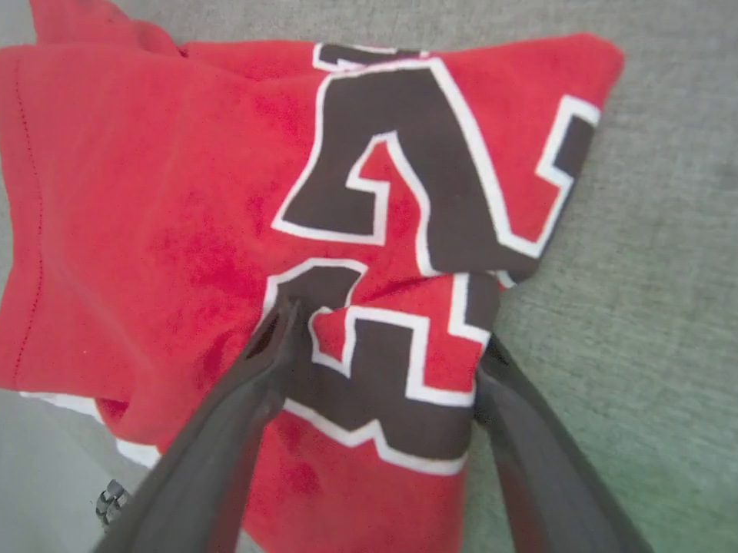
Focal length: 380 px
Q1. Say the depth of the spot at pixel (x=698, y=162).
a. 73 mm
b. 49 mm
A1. a. 73 mm

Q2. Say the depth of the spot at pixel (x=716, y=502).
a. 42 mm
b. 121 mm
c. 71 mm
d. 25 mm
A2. c. 71 mm

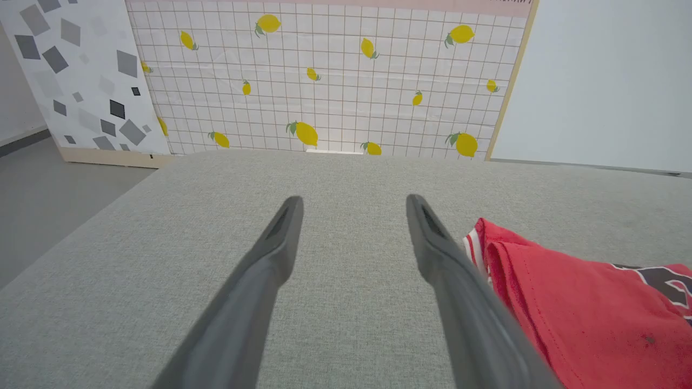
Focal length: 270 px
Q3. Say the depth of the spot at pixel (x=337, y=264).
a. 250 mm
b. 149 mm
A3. a. 250 mm

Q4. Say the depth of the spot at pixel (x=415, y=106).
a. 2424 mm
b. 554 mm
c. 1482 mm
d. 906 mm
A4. d. 906 mm

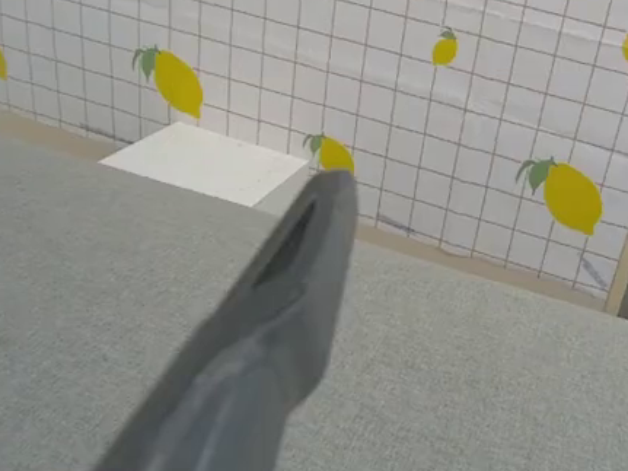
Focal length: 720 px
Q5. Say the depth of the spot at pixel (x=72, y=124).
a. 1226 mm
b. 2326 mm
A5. a. 1226 mm

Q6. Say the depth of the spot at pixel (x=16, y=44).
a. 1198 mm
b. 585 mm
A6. a. 1198 mm

